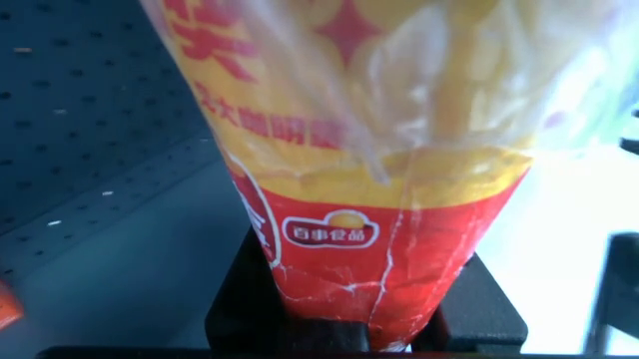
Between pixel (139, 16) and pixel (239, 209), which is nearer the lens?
pixel (139, 16)

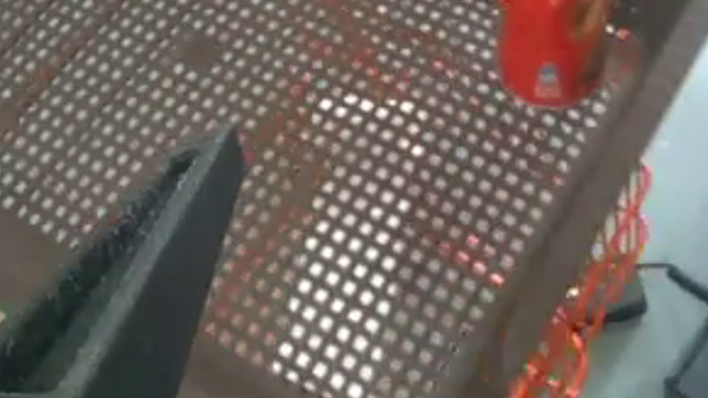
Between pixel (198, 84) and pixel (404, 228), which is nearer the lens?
pixel (404, 228)

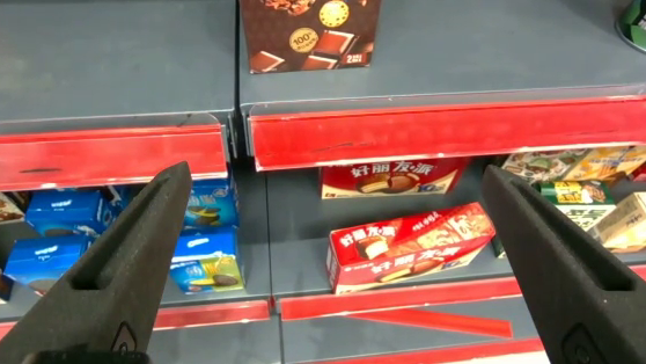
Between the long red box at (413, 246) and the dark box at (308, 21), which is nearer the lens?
dark box

